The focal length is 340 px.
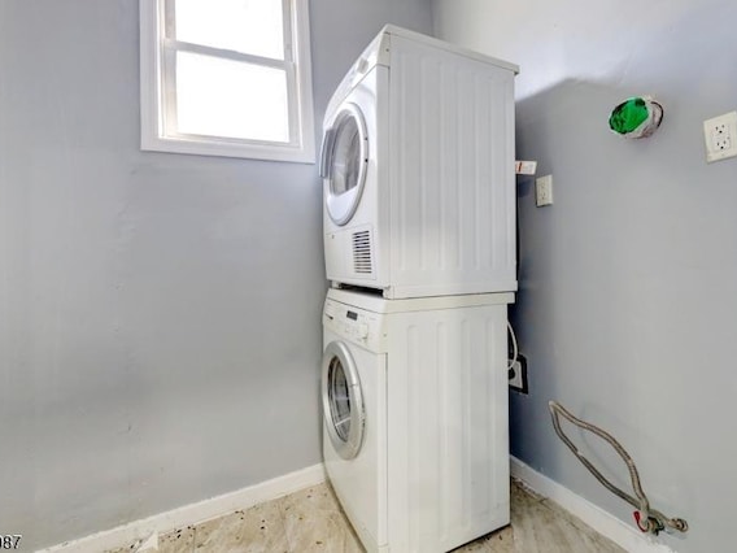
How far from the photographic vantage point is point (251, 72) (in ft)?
5.52

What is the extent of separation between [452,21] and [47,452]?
270cm

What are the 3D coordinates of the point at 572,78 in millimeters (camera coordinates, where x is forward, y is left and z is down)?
(1334, -790, -765)

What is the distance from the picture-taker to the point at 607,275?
49.2 inches

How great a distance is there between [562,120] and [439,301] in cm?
91

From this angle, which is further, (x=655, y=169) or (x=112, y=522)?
(x=112, y=522)

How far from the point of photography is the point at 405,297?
114 centimetres

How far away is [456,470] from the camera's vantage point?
1.22 m

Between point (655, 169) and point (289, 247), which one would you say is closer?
point (655, 169)

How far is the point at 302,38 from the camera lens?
67.3 inches

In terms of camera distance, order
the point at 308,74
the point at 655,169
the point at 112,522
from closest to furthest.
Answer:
the point at 655,169, the point at 112,522, the point at 308,74

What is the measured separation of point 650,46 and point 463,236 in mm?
822

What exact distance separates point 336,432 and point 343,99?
1.36m

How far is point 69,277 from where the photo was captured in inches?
50.8

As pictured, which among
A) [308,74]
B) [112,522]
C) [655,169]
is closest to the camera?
[655,169]

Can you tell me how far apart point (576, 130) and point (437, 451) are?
1.30m

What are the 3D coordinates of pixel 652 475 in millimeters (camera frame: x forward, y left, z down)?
(1143, -939, 660)

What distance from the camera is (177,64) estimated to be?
60.1 inches

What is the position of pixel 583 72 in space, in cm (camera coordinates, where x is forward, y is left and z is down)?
(130, -81, -77)

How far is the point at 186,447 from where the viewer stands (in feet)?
4.76

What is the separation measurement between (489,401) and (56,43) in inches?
83.0

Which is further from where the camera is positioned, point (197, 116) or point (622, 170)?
point (197, 116)

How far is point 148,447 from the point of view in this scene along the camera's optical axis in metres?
1.39
